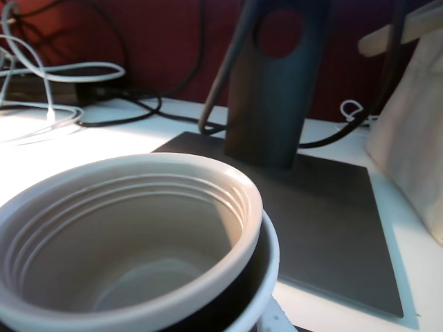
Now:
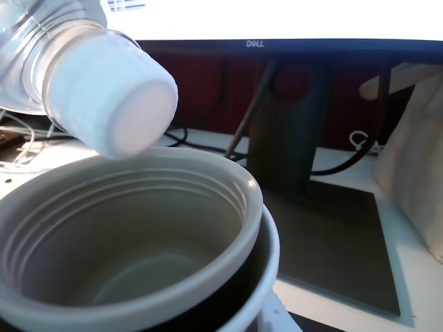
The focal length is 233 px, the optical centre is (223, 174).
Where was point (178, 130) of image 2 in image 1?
[151, 99]
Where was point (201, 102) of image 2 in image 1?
[178, 67]
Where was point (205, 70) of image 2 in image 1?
[181, 28]
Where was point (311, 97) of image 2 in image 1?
[302, 51]
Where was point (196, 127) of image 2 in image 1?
[173, 96]
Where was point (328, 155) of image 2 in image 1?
[316, 127]
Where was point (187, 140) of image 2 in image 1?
[161, 110]
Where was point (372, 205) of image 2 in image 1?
[365, 180]
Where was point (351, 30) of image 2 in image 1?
out of view
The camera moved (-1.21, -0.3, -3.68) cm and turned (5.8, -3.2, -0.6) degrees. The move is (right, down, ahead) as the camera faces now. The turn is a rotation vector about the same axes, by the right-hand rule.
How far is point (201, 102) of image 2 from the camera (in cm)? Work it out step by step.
Same point in image 1: (178, 67)
Lens distortion: small
Without the rotation = (178, 67) rotated by (-5.8, 3.2, 0.6) degrees = (194, 95)
Parallax in x = 194 − 201 = -7 px, too small to triangulate
Depth ≈ 48.9 cm
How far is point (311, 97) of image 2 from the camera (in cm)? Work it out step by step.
Same point in image 1: (302, 51)
Lens distortion: small
Without the rotation = (302, 51) rotated by (-5.8, 3.2, 0.6) degrees = (314, 78)
Parallax in y = 78 − 97 = -19 px
Pixels from centre = 78 − 174 = -96 px
Depth = (focal length × move down − pixels from centre × move ahead) ÷ parallax = (233 × (-0.3) − (-96) × (-3.68)) ÷ (-19) = (-69.9 − 353.28) ÷ (-19) = -423.18 ÷ (-19) = 22.3 cm
